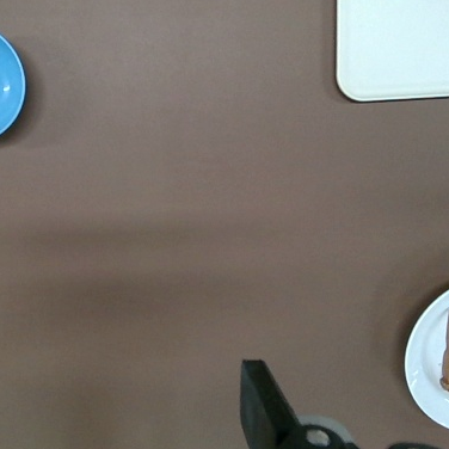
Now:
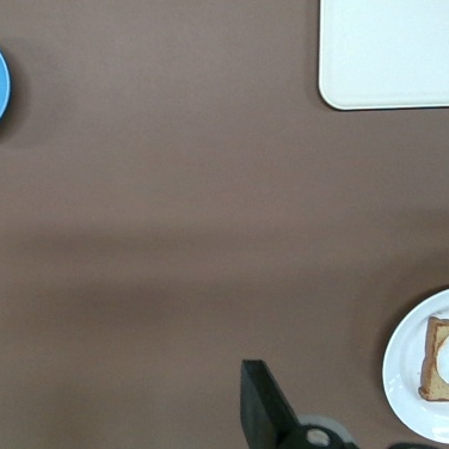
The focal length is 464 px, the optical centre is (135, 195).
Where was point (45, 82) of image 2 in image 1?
[60, 81]
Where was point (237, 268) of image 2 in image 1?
[256, 263]
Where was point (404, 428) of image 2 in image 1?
[427, 420]
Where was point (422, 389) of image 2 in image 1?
[444, 380]
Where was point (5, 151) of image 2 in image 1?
[20, 150]
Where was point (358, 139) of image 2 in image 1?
[377, 130]
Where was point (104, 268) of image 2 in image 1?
[122, 266]
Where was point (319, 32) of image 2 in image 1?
[336, 23]
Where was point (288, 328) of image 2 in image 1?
[308, 323]
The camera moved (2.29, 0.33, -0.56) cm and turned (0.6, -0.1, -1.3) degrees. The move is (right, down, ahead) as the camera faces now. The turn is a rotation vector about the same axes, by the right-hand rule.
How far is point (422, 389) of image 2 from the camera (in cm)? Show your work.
In image 1: (444, 380)
Lens distortion: small
Without the rotation = (444, 380) rotated by (-0.6, 0.1, 1.3) degrees = (442, 393)
Shift in x = 442 − 422 = 20 px
Pixels from centre = 442 − 135 = 307 px
Depth = (focal length × move right − pixels from centre × move ahead) / shift = (464 × 2.29 − 307 × (-0.56)) / 20 = (1062.56 − (-171.92)) / 20 = 1234.48 / 20 = 61.7 cm
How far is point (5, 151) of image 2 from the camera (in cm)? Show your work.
In image 1: (20, 150)
Lens distortion: small
Without the rotation = (20, 150) rotated by (-0.6, 0.1, 1.3) degrees = (22, 152)
Shift in x = 22 − 5 = 17 px
Pixels from centre = 22 − 135 = -113 px
Depth = (focal length × move right − pixels from centre × move ahead) / shift = (464 × 2.29 − (-113) × (-0.56)) / 17 = (1062.56 − 63.28) / 17 = 999.28 / 17 = 58.8 cm
